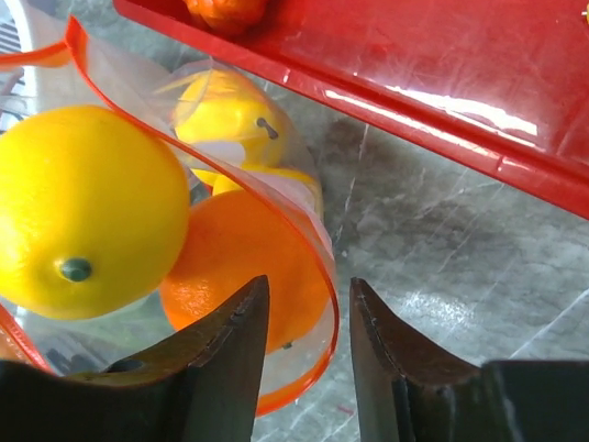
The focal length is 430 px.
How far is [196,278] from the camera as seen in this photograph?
15.5 centimetres

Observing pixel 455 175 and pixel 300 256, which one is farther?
pixel 455 175

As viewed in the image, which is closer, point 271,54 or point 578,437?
point 578,437

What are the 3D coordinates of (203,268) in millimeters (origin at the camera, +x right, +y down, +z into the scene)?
(-32, 17, 155)

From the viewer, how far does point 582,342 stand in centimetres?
24.9

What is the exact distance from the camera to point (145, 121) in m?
0.142

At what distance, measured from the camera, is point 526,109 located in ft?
0.855

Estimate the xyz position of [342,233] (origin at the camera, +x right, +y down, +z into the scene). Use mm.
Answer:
(39, 10, 348)

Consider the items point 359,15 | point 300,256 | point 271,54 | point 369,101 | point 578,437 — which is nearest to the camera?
point 578,437

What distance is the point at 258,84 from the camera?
39.5cm

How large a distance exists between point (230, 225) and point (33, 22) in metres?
0.253

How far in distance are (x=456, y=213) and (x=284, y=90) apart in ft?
0.601

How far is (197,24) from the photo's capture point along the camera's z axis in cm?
38.1

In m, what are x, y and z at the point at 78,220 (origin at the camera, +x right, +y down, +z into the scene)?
(-0.056, 0.000, 0.116)

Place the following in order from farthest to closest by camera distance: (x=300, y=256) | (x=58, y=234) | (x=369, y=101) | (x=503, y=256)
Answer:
1. (x=503, y=256)
2. (x=369, y=101)
3. (x=300, y=256)
4. (x=58, y=234)

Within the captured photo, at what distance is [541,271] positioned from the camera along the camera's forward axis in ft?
0.859

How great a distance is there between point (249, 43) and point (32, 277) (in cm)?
32.2

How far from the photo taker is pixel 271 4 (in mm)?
375

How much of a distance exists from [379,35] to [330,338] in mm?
241

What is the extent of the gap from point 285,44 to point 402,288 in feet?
0.735

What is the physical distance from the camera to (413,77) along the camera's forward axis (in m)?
0.303
